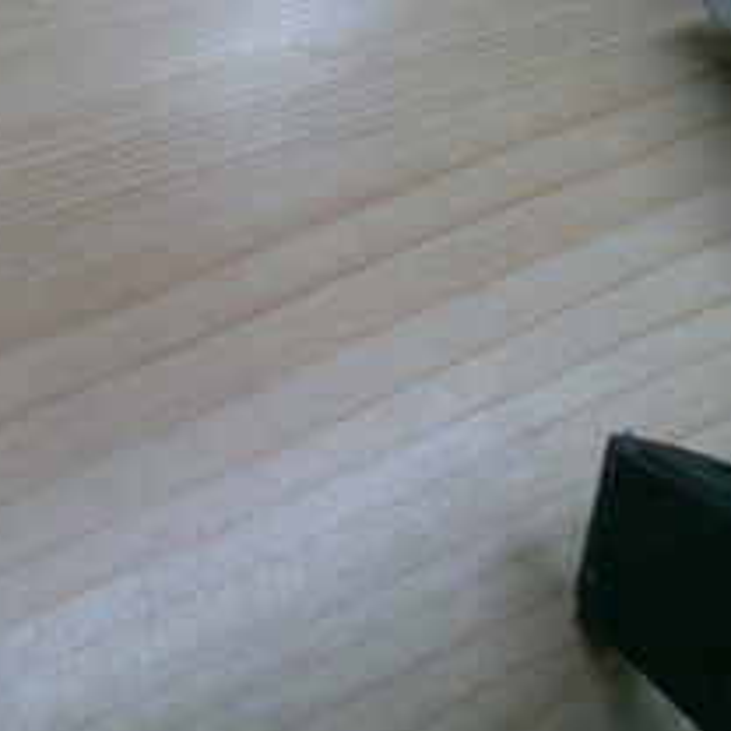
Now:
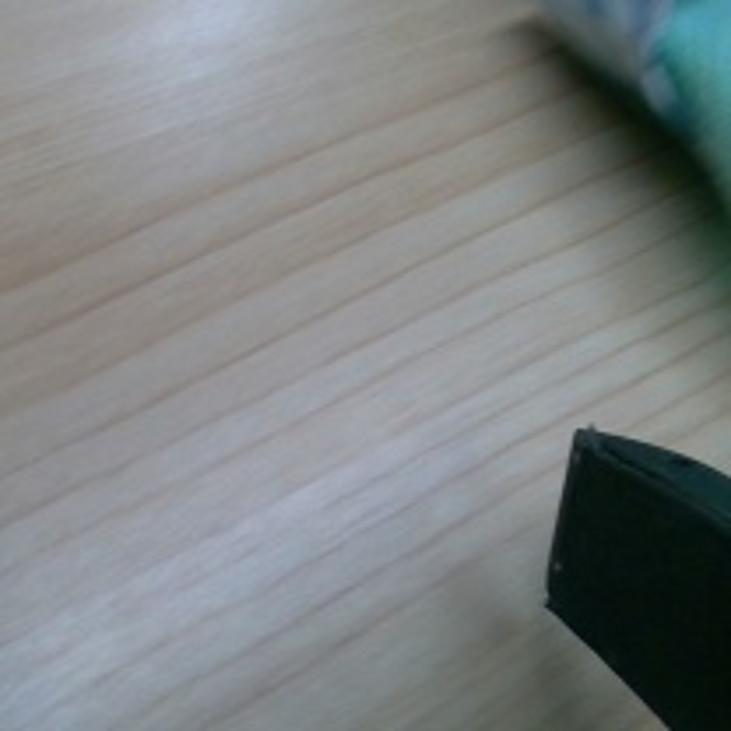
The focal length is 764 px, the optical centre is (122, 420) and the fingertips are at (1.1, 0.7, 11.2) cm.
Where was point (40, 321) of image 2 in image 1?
[136, 352]
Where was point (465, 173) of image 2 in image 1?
[620, 203]
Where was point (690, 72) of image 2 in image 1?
out of view
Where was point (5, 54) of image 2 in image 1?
[107, 49]
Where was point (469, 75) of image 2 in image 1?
[627, 89]
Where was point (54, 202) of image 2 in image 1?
[156, 217]
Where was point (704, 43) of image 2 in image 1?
out of view
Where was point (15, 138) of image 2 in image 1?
[116, 144]
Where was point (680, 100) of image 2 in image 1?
out of view
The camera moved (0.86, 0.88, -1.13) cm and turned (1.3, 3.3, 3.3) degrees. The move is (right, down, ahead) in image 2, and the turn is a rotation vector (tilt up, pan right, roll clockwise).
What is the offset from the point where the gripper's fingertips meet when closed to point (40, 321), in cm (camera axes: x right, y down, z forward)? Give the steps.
In image 1: (136, 352)
Lens distortion: small
With the camera's turn undone = (136, 352) rotated by (-1.3, -3.3, -3.3) degrees = (89, 370)
Disparity in x = 89 − 40 = 49 px
Pixels from centre = 89 − 122 = -33 px
Depth = (focal length × move right − pixels from centre × move ahead) ÷ disparity = (764 × 0.86 − (-33) × (-1.13)) ÷ 49 = (657.04 − 37.29) ÷ 49 = 619.75 ÷ 49 = 12.6 cm
Right of the camera = (x − centre x) × depth ÷ focal length = (40 − 122) × 12.6 ÷ 764 = -1.4 cm
Down from the camera = (y − centre y) × depth ÷ focal length = (321 − 420) × 12.6 ÷ 764 = -1.6 cm
From the fingertips = (right, down, depth) − fingertips = (-1.4, -1.6, 12.6) − (1.1, 0.7, 11.2) = (-2.5, -2.3, 1.4) cm
Would the fingertips close on that exact spot? no
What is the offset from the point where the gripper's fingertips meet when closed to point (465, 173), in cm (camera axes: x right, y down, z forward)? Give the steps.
In image 1: (620, 203)
Lens distortion: small
With the camera's turn undone = (620, 203) rotated by (-1.3, -3.3, -3.3) degrees = (545, 203)
Disparity in x = 545 − 465 = 80 px
Pixels from centre = 545 − 122 = 423 px
Depth = (focal length × move right − pixels from centre × move ahead) ÷ disparity = (764 × 0.86 − 423 × (-1.13)) ÷ 80 = (657.04 − (-477.99)) ÷ 80 = 1135.03 ÷ 80 = 14.2 cm
Right of the camera = (x − centre x) × depth ÷ focal length = (465 − 122) × 14.2 ÷ 764 = 6.4 cm
Down from the camera = (y − centre y) × depth ÷ focal length = (173 − 420) × 14.2 ÷ 764 = -4.6 cm
From the fingertips = (right, down, depth) − fingertips = (6.4, -4.6, 14.2) − (1.1, 0.7, 11.2) = (5.3, -5.3, 3.0) cm
Would the fingertips close on that exact spot? no
